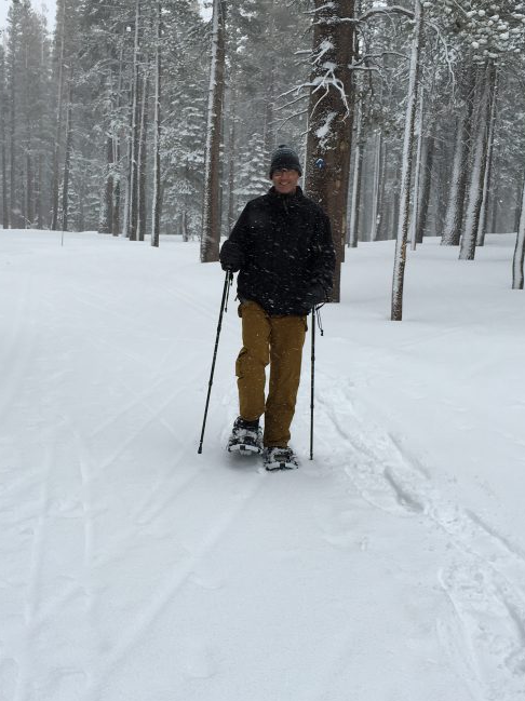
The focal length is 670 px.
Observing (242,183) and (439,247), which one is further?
(242,183)

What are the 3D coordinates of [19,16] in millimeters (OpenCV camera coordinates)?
(-21026, -28808, 57647)

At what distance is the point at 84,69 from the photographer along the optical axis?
4520 centimetres

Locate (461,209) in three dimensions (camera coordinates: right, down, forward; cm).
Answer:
(870, -618, 3046)

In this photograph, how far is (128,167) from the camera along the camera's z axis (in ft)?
132

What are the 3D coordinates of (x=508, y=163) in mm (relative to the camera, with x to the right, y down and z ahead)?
(15337, -11674, 43893)

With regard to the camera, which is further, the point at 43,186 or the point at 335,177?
the point at 43,186

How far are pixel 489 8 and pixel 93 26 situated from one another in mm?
31196

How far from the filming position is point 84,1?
37.7 meters

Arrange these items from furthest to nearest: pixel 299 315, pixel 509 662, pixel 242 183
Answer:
pixel 242 183 > pixel 299 315 > pixel 509 662

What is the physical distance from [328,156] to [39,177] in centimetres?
5354

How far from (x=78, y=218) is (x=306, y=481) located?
202 ft

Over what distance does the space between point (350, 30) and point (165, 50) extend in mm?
17725

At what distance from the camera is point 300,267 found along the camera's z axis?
17.9 ft

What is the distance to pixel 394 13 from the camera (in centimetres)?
1302

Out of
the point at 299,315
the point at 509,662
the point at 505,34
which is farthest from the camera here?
the point at 505,34

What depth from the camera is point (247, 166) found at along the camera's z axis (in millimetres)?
42434

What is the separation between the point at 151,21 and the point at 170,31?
11.7 ft

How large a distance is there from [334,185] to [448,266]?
973 centimetres

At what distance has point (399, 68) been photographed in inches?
759

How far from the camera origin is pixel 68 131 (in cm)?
4033

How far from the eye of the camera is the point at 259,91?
133 ft
